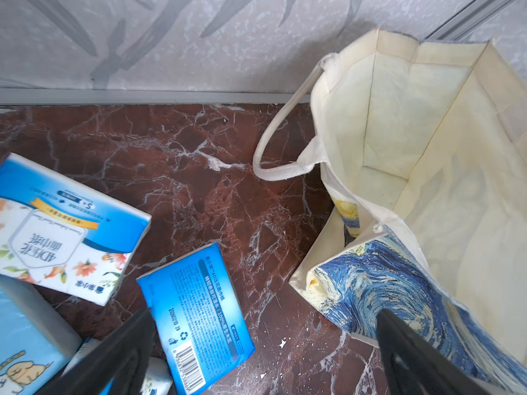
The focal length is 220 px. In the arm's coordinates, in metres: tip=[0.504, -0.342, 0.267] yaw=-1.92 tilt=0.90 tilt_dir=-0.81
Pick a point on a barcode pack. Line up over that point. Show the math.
Barcode pack: pixel (195, 314)
Going straight down, the gripper lands at: (188, 291)
Error right in the picture ≈ 0.009 m
Error up in the picture ≈ -0.022 m
Picture right, in the arm's axes = (cos(yaw), sin(yaw)) = (cos(-1.92), sin(-1.92)) = (-0.342, -0.940)
Picture up, in the arm's axes = (-sin(yaw), cos(yaw)) = (0.940, -0.342)
Move = error right × picture right + error up × picture up = 0.009 × (-0.342, -0.940) + (-0.022) × (0.940, -0.342) = (-0.024, -0.001) m
New position = tip + move = (0.504, -0.342) + (-0.024, -0.001) = (0.480, -0.343) m
Distance to move = √((-0.024)² + (-0.001)²) = 0.024 m
Lined up before moving (within 0.02 m)? 0.024 ≥ 0.02, so no
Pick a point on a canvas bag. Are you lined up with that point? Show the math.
Canvas bag: pixel (431, 137)
Going straight down, the gripper lands at: (188, 291)
Error right in the picture ≈ 0.370 m
Error up in the picture ≈ 0.231 m
Picture right, in the arm's axes = (cos(yaw), sin(yaw)) = (cos(-1.92), sin(-1.92)) = (-0.342, -0.940)
Picture up, in the arm's axes = (-sin(yaw), cos(yaw)) = (0.940, -0.342)
Move = error right × picture right + error up × picture up = 0.370 × (-0.342, -0.940) + 0.231 × (0.940, -0.342) = (0.091, -0.427) m
New position = tip + move = (0.504, -0.342) + (0.091, -0.427) = (0.595, -0.769) m
Distance to move = √(0.091² + (-0.427)²) = 0.437 m
Lined up (within 0.02 m)? 0.437 ≥ 0.02, so no
